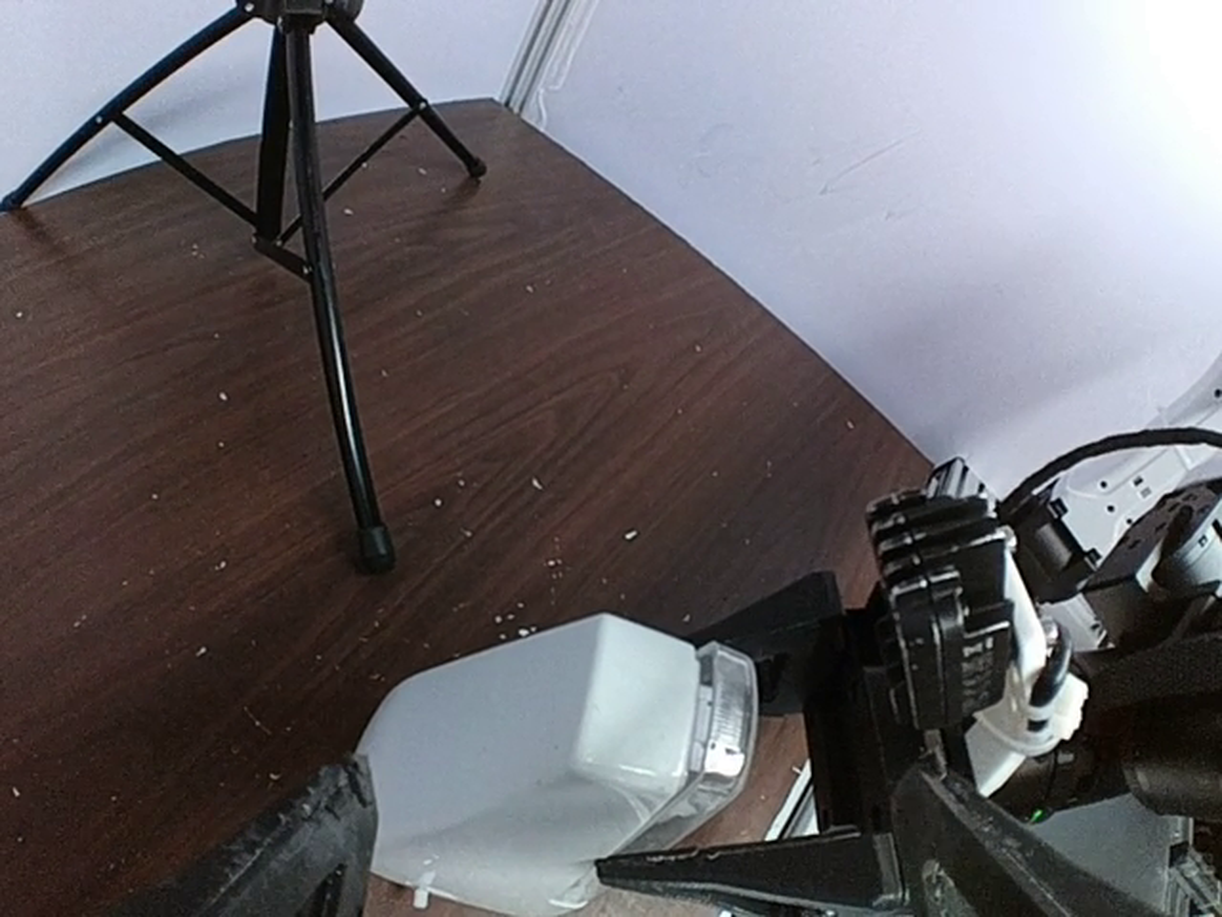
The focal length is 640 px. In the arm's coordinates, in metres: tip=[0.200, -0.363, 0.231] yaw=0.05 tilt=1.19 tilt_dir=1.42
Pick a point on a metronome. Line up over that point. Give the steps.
Metronome: pixel (545, 746)
Going straight down, the gripper lands at: (496, 856)
Offset right in the image ≈ -0.002 m
Offset up in the image ≈ 0.021 m
Image right, in the arm's axes = (cos(yaw), sin(yaw)) = (cos(0.05), sin(0.05)) = (0.999, 0.050)
Image up, in the arm's axes = (-sin(yaw), cos(yaw)) = (-0.050, 0.999)
Move = offset right × image right + offset up × image up = -0.002 × (0.999, 0.050) + 0.021 × (-0.050, 0.999) = (-0.003, 0.021) m
Target = tip + move = (0.200, -0.363) + (-0.003, 0.021) = (0.197, -0.342) m
Distance to move = √((-0.003)² + 0.021²) = 0.021 m
Lined up already (within 0.02 m)? 0.021 ≥ 0.02, so no
